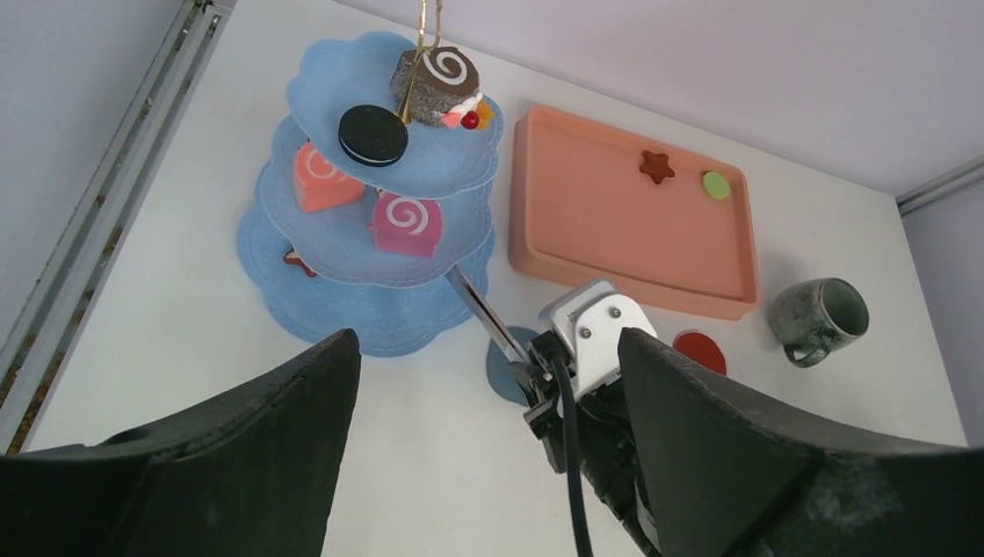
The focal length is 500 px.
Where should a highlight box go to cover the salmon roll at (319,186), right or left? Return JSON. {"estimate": "left"}
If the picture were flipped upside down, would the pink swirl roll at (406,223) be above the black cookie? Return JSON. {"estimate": "yes"}
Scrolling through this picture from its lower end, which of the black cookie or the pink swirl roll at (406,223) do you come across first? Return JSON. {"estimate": "the pink swirl roll"}
